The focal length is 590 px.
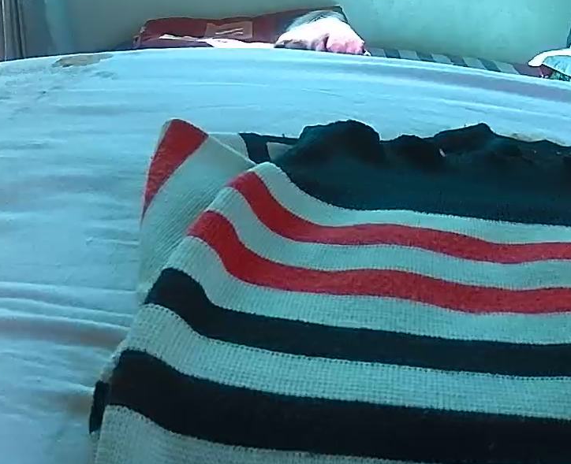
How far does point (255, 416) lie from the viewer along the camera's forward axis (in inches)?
6.42

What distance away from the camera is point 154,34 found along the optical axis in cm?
157.7

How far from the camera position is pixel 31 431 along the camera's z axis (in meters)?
0.170

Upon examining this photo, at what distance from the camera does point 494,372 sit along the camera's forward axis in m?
0.181

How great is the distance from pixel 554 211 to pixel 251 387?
0.192 metres

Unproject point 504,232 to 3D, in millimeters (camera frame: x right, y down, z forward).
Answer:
(100, -3, 258)

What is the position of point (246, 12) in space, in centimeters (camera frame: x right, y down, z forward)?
(-12.3, -71.3, 179.5)

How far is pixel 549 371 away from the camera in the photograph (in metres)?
0.181

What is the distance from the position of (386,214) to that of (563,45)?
189.5 cm

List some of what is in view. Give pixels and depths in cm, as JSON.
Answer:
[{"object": "knitted sweater", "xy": [466, 334], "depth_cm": 19.7}]

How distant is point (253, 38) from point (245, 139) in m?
1.306

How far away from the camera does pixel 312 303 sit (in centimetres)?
20.9

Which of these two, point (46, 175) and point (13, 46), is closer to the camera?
point (46, 175)

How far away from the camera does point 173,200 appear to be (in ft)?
0.888

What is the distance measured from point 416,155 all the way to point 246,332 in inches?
7.38

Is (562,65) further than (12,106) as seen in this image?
Yes

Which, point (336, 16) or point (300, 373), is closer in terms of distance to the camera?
point (300, 373)

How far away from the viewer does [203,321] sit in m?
0.191
